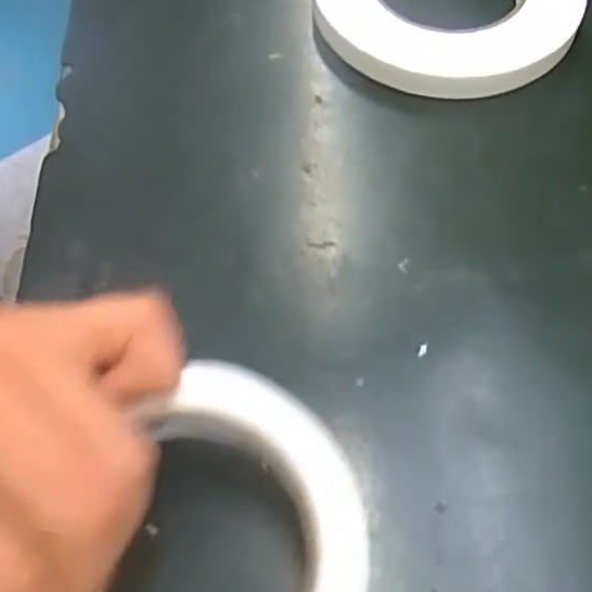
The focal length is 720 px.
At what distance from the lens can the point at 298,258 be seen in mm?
301

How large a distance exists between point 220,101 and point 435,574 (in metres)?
0.225

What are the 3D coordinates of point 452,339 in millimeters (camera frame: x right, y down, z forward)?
(62, 16, 281)

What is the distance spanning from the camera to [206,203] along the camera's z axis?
316mm

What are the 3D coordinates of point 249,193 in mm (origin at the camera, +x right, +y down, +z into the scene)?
(-19, -46, 317)

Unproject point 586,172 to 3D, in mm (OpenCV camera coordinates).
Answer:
(131, -56, 314)

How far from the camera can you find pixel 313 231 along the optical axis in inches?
12.02

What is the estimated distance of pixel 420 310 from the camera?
0.287 meters

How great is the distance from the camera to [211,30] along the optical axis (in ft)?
1.177

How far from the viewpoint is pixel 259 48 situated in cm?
35.3

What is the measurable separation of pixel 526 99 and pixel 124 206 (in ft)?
0.642

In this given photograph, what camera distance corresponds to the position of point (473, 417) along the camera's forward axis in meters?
0.269

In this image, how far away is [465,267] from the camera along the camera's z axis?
29.7 cm

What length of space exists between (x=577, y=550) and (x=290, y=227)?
165 millimetres

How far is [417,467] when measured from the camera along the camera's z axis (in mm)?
262
